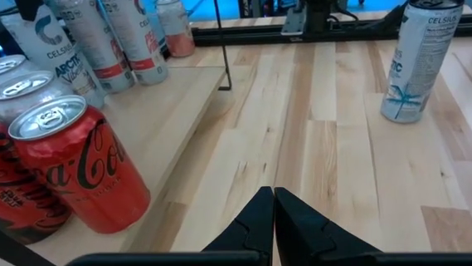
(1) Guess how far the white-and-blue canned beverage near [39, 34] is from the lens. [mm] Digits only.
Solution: 326
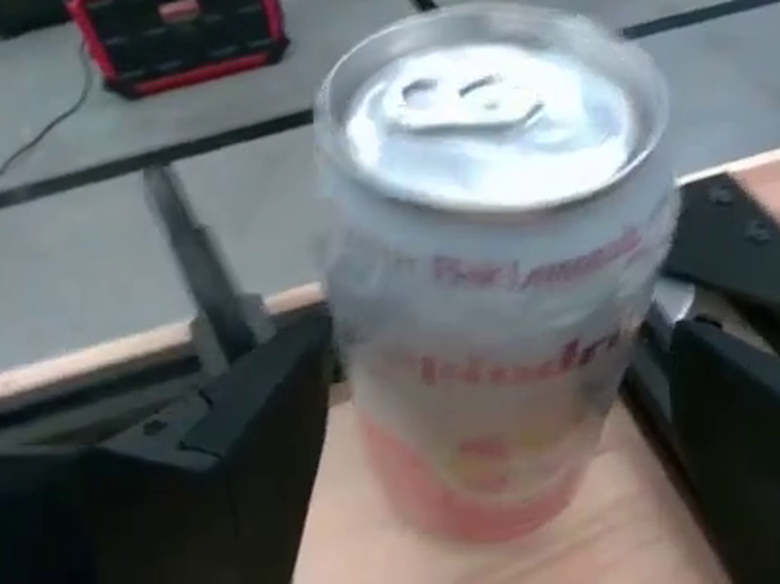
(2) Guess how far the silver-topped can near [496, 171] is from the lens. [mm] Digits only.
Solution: 87
